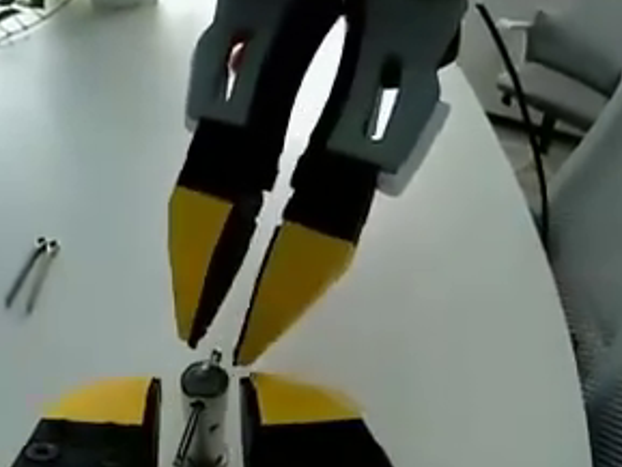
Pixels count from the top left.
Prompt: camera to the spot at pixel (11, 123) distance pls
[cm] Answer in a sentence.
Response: The distance between the lens and the spot at pixel (11, 123) is 33.2cm.

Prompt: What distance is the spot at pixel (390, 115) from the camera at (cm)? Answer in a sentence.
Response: The estimated depth of the spot at pixel (390, 115) from the camera is 12.8cm.

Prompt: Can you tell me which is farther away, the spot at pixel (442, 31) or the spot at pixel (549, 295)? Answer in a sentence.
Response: In this photo, of the spot at pixel (442, 31) and the spot at pixel (549, 295), the more distant one is the spot at pixel (549, 295).

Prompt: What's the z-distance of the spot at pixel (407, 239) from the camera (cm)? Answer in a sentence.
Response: Measured from the camera, the spot at pixel (407, 239) is 28.6cm away.

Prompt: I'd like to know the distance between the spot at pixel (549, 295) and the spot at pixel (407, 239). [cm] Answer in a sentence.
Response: Going straight from the spot at pixel (549, 295) to the spot at pixel (407, 239) covers 10.3cm.

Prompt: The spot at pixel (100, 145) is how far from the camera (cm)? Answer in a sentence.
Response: Seen from the camera, the spot at pixel (100, 145) lies at a depth of 32.3cm.

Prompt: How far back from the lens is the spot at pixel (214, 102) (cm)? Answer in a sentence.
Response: The distance from the camera to the spot at pixel (214, 102) is 13.4cm.

